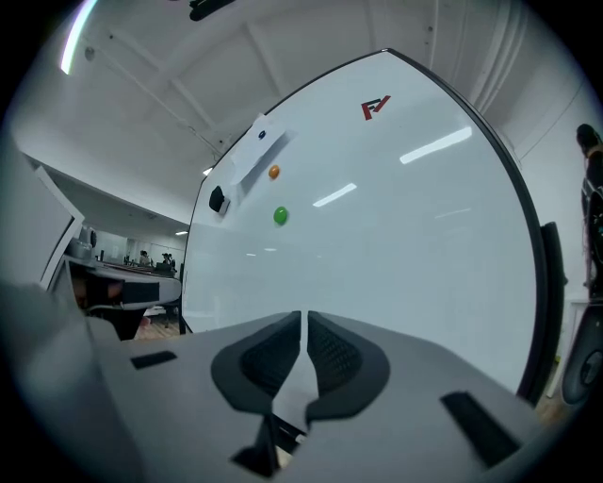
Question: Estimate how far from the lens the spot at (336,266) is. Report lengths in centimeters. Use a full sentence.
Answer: The depth at the spot at (336,266) is 17.5 cm.

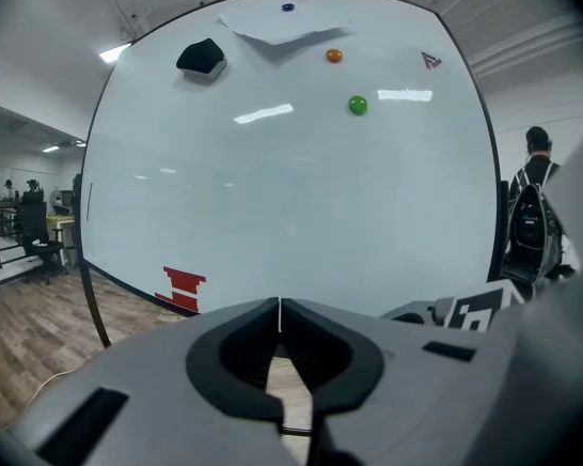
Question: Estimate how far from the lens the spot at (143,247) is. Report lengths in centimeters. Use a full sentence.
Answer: The depth at the spot at (143,247) is 28.1 cm.

